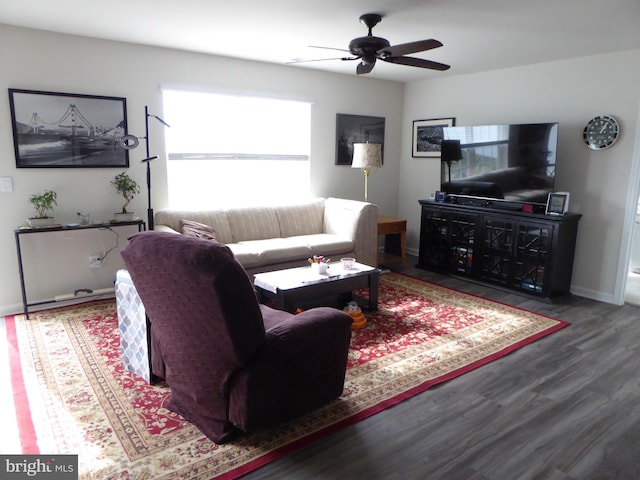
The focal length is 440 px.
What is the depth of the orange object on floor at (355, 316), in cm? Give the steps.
Edges: (349, 302), (361, 328)
True size ~ 24.0 cm
Apparent size = sqrt((361 - 349)**2 + (328 - 302)**2) = 29 px
Depth = focal length * true size / apparent size = 440 * 24.0 / 29 = 364.1 cm
